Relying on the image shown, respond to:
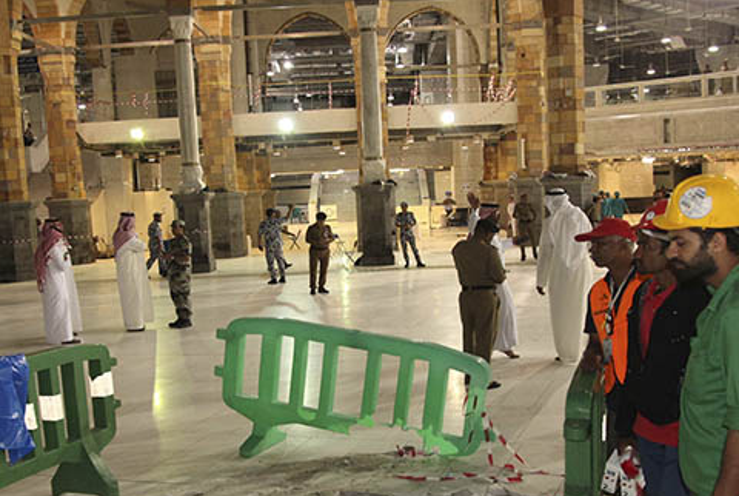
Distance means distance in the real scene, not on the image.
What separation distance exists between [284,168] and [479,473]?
27956mm

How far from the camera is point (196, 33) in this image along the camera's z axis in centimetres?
2211

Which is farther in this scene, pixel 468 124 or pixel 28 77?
pixel 28 77

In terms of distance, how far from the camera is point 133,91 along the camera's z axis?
1111 inches

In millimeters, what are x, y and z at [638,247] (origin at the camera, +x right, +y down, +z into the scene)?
(990, 2, 3494)

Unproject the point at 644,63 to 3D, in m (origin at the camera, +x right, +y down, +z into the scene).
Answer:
(12.24, -8.18, 42.95)

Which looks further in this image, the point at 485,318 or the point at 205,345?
the point at 205,345

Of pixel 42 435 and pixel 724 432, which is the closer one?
pixel 724 432

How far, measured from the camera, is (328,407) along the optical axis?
530 cm

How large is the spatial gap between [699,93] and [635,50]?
14302 mm

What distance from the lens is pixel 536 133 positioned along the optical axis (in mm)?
22383

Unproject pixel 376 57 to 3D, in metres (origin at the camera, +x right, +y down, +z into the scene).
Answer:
(0.12, -3.99, 19.74)

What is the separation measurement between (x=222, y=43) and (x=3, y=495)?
1857cm

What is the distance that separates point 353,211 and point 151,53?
8467 millimetres

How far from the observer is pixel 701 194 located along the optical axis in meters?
2.65

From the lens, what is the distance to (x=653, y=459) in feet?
10.6

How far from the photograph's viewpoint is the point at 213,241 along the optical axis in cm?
2106

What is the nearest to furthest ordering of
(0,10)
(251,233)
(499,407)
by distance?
(499,407), (0,10), (251,233)

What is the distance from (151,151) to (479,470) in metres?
22.0

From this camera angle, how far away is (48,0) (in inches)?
872

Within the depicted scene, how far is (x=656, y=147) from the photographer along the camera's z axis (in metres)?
27.7

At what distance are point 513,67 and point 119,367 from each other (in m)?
19.7

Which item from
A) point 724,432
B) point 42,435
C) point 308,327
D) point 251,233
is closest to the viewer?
point 724,432
